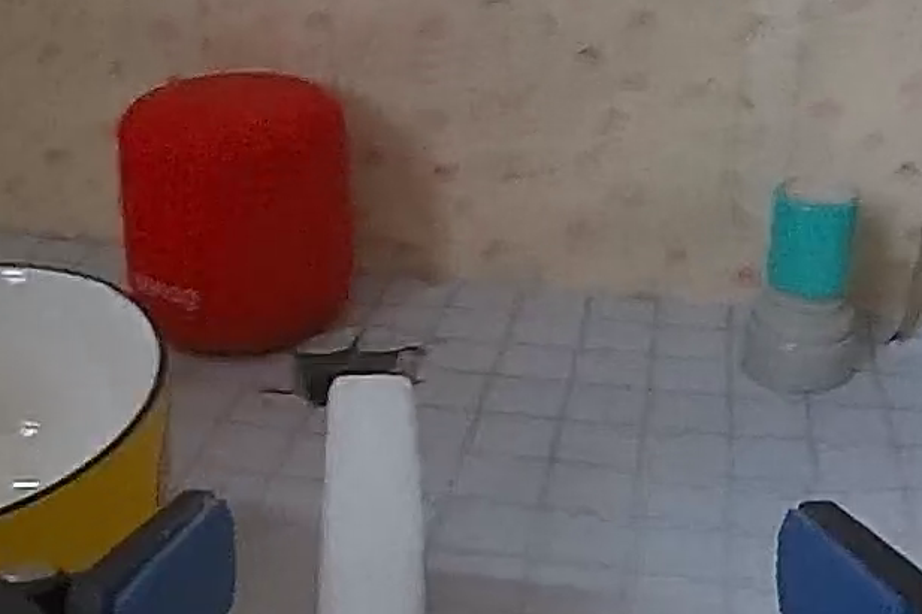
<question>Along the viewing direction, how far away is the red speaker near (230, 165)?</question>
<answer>Approximately 13.4 in.</answer>
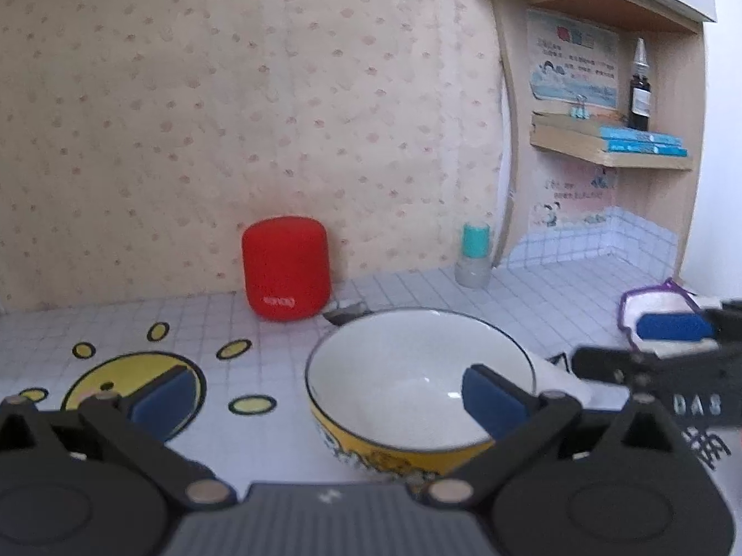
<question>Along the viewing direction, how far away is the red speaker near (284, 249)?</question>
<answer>Approximately 13.5 in.</answer>
